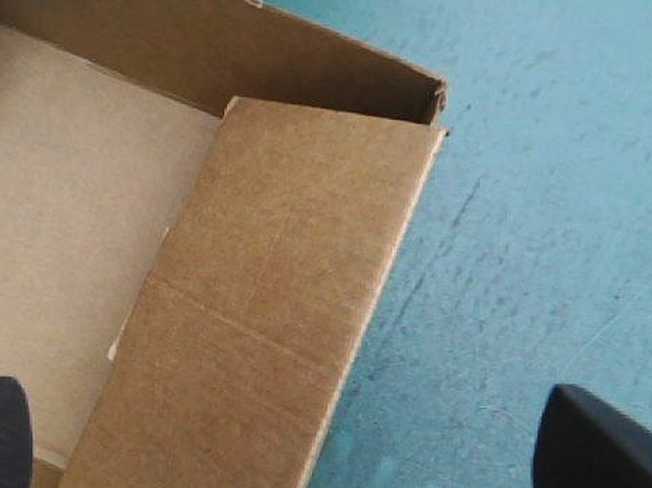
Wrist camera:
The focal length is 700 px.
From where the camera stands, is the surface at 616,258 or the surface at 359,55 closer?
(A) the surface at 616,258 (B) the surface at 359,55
(B)
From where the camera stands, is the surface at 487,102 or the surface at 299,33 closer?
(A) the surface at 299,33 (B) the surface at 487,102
(A)
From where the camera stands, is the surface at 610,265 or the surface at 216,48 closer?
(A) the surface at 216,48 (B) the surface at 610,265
(A)
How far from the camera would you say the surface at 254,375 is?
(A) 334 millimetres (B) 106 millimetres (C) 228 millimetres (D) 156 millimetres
(C)
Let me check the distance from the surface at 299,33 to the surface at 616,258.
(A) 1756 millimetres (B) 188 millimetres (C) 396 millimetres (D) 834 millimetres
(B)
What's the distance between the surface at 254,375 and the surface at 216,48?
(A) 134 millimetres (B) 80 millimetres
(A)
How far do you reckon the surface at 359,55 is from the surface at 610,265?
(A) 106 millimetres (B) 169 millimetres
(B)
